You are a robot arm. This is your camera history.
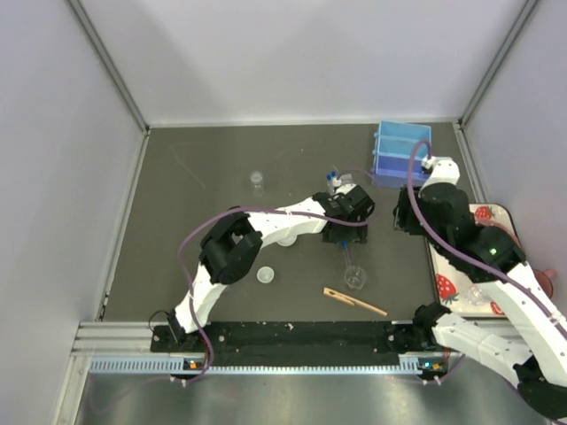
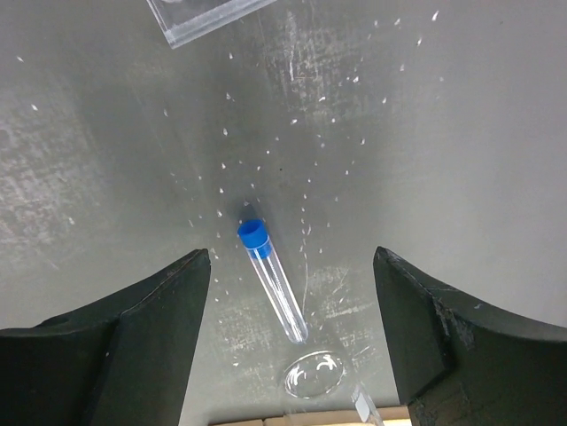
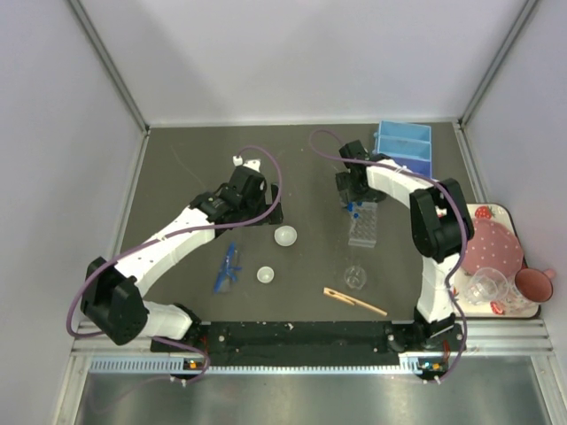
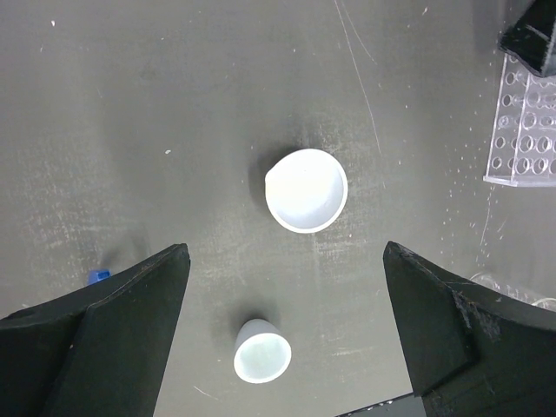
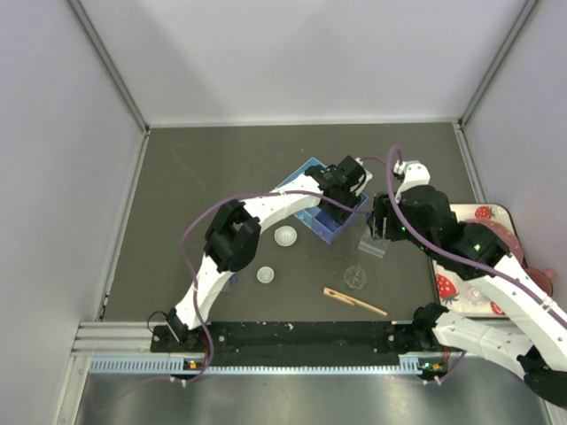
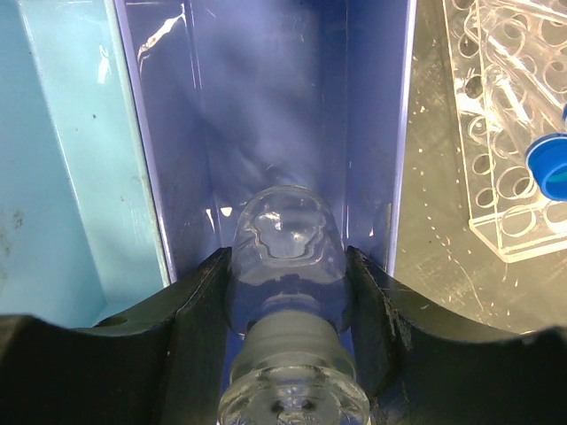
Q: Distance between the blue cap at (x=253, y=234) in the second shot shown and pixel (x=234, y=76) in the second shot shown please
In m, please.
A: 0.070 metres
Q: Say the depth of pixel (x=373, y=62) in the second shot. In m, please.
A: 0.152 metres
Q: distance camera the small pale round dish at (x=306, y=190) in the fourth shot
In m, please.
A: 0.271 metres
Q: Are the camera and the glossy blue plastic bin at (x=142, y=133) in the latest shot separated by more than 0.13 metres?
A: no
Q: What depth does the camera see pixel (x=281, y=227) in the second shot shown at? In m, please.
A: 0.177 metres
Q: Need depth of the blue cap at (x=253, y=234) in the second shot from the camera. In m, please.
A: 0.163 metres
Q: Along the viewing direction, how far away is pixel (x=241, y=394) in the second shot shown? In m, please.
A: 0.224 metres
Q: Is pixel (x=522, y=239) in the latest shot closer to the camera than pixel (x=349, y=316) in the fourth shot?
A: yes
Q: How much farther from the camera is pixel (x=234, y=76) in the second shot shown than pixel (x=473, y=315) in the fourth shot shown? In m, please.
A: 0.064 metres
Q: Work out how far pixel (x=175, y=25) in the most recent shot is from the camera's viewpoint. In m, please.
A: 0.132 metres
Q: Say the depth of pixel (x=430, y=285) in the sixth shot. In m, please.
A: 0.207 metres
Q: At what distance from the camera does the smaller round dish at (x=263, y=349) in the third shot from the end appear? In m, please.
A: 0.278 metres
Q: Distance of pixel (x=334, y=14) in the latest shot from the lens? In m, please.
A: 0.146 metres
